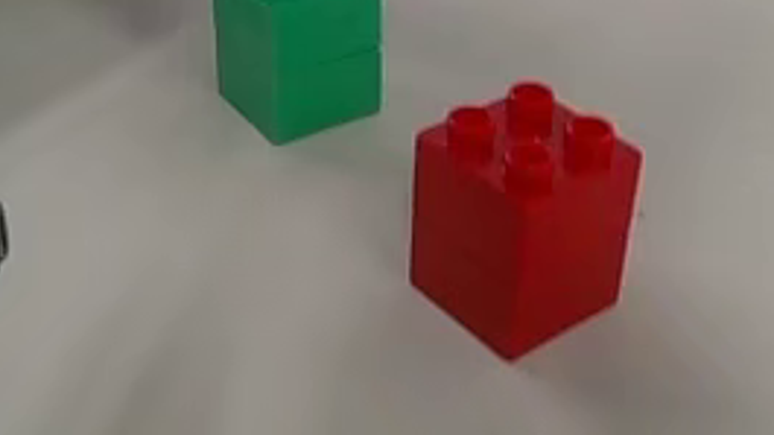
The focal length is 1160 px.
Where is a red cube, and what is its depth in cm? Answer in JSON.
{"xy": [524, 202], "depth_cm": 20.2}
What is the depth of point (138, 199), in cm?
26.5
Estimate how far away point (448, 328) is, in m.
0.226
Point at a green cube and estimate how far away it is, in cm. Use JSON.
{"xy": [296, 7], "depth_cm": 27.0}
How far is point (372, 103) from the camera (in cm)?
29.5
